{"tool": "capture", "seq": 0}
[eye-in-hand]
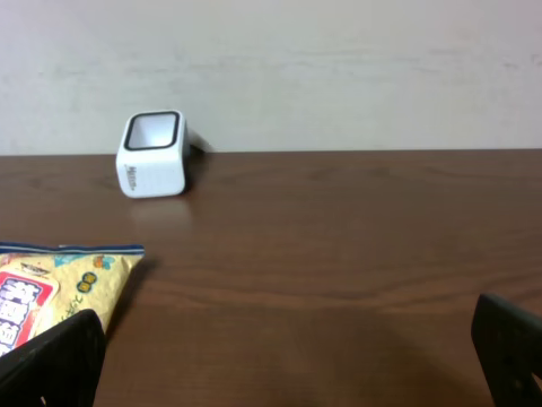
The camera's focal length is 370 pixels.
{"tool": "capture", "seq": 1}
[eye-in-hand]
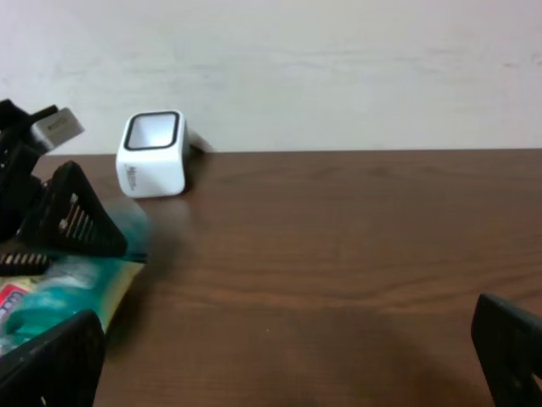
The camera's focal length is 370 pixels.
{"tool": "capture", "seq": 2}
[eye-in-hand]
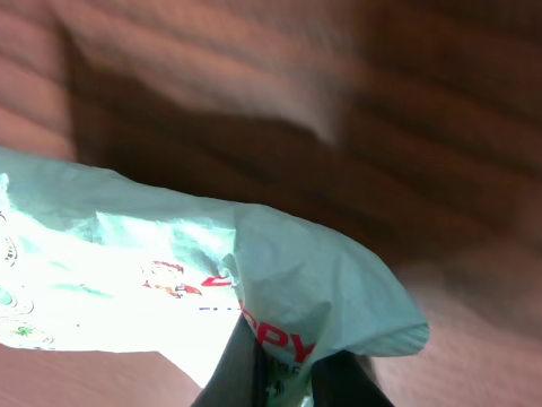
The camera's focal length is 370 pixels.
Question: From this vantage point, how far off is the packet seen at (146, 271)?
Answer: Roughly 3.0 inches from the viewpoint.

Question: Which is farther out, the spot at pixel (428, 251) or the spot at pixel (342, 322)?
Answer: It would be the spot at pixel (428, 251).

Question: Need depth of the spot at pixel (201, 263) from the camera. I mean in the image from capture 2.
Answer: That's 2.8 inches.

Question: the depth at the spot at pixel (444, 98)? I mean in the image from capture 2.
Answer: Looks like 2.8 inches.

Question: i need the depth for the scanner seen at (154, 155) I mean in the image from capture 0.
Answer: I'd say 18.7 inches.

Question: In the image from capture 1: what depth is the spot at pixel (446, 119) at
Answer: I'd say 21.7 inches.

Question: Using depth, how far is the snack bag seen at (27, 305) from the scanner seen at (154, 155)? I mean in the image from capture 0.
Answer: That's roughly 9.3 inches.

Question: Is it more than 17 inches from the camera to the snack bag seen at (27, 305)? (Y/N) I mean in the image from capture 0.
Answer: N.

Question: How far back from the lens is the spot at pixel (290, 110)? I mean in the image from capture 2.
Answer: It's 3.2 inches away.

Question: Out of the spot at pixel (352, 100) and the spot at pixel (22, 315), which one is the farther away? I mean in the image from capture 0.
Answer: The spot at pixel (352, 100) is farther.

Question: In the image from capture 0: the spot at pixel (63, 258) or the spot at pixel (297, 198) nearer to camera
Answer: The spot at pixel (63, 258) is closest.

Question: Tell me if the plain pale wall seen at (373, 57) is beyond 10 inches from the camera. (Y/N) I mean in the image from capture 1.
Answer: Y.

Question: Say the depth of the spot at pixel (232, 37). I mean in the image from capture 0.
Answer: Roughly 20.8 inches.

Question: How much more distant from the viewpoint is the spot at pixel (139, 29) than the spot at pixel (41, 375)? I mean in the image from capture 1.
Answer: Depth difference is 18.3 inches.

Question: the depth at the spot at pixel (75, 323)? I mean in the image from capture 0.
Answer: Looks like 3.4 inches.

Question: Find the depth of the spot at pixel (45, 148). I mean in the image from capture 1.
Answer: Maybe 10.7 inches.

